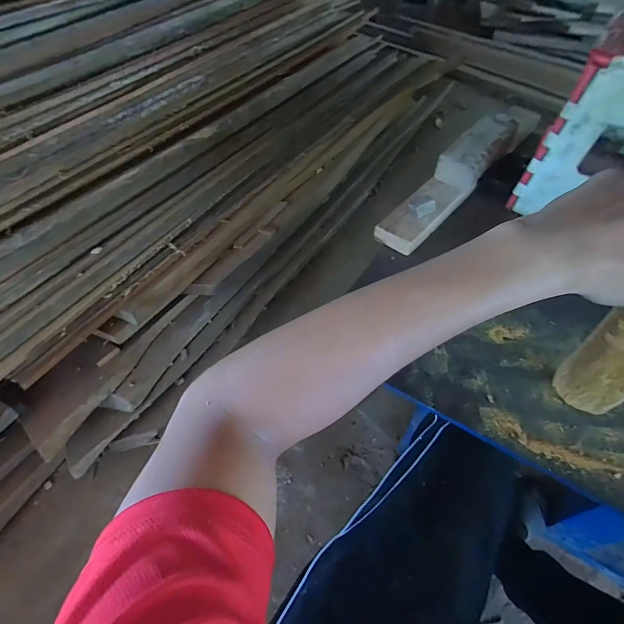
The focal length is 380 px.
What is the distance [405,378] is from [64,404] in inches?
38.03

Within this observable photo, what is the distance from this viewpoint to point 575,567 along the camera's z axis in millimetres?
884

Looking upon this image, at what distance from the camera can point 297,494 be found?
100.9 cm

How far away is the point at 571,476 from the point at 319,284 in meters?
1.318

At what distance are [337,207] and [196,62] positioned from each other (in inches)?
27.08

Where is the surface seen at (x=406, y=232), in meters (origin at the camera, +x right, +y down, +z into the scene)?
(0.129, -0.109, 0.514)

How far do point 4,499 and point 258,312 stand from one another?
0.846m

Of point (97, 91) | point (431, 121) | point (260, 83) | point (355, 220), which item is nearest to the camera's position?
point (97, 91)

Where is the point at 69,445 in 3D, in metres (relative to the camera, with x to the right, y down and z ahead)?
(-0.634, 0.349, 0.985)

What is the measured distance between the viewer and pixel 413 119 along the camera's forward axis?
1973 millimetres

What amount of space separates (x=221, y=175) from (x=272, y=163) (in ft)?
0.730

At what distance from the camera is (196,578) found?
0.158 metres

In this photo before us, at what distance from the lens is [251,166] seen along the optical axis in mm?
1328

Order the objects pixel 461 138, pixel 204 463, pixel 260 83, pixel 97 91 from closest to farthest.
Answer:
pixel 204 463
pixel 461 138
pixel 97 91
pixel 260 83

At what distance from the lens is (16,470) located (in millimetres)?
1000

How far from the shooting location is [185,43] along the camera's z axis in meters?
1.193

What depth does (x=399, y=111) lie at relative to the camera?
1874 millimetres

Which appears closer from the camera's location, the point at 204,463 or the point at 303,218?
the point at 204,463

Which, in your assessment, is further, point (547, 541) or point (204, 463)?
point (547, 541)

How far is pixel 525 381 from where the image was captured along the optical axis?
0.399 m

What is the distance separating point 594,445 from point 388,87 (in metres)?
1.986

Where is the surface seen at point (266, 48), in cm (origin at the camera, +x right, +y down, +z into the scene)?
(-16.1, -92.9, 132.4)

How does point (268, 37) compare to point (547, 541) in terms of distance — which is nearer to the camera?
point (547, 541)
